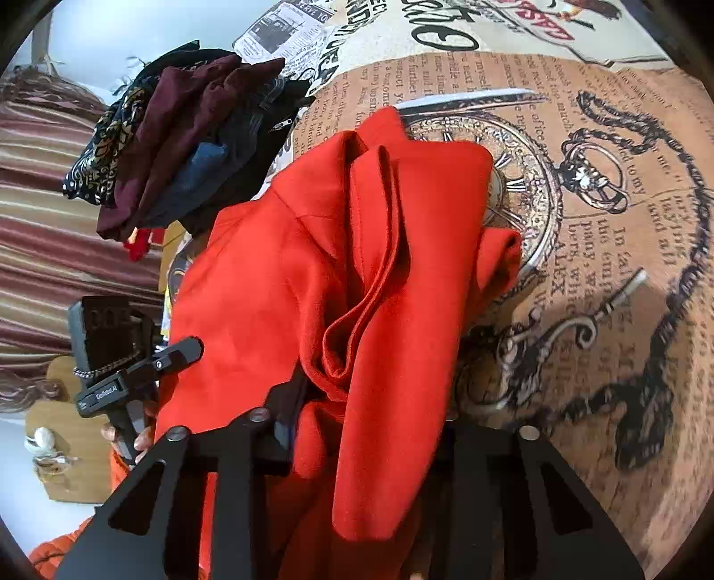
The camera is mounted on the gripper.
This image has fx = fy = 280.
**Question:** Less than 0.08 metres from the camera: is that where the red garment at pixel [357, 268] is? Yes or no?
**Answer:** No.

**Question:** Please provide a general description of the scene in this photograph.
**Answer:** A black gripper is positioned over a bunched piece of fabric lying on a printed cover. A pile of folded clothes lies nearby, and striped curtains hang in the background. Another handheld device is visible at the left, with a person's hand beside it.

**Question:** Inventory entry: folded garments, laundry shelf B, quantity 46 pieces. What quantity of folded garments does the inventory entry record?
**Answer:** 46 pieces.

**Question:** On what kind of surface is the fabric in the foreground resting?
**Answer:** A cloth with a newspaper-style print.

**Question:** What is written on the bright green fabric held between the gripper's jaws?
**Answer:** The fabric is red, not green, and no writing is visible on it.

